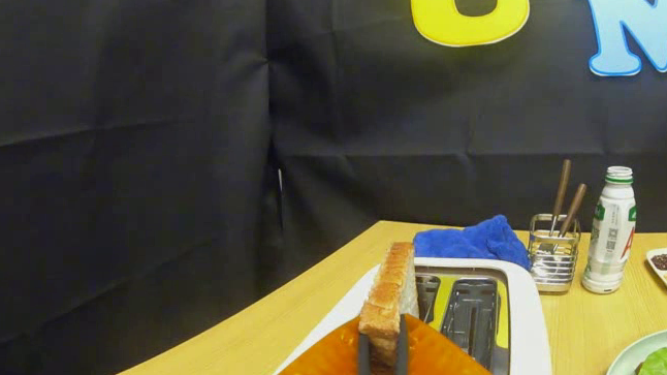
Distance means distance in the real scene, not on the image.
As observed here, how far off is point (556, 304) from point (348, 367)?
0.42 meters

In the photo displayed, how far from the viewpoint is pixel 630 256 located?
1.383 ft

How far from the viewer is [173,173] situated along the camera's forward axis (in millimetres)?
775

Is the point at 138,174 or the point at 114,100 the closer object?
the point at 114,100

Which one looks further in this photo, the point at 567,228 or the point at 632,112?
the point at 632,112

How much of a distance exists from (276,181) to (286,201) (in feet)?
0.27

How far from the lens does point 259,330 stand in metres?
0.41

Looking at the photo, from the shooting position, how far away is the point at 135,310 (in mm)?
671

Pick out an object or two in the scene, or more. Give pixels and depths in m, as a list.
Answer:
- bottle (611, 232): 0.333 m
- white toaster (532, 338): 0.127 m
- wooden table (212, 364): 0.335 m
- blue cloth (475, 242): 0.462 m

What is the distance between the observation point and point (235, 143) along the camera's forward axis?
3.028ft

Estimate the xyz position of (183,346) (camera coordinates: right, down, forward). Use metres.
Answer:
(-0.209, 0.237, 0.371)

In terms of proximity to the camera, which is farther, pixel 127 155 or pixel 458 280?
pixel 127 155

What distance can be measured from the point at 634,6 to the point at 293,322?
0.93m

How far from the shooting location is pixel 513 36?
23.11 inches

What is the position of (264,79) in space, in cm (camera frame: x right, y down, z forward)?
(-22.0, -37.7, 98.0)

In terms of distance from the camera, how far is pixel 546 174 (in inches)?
23.82

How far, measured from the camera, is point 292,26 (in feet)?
2.98

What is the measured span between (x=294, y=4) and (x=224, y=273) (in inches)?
36.39
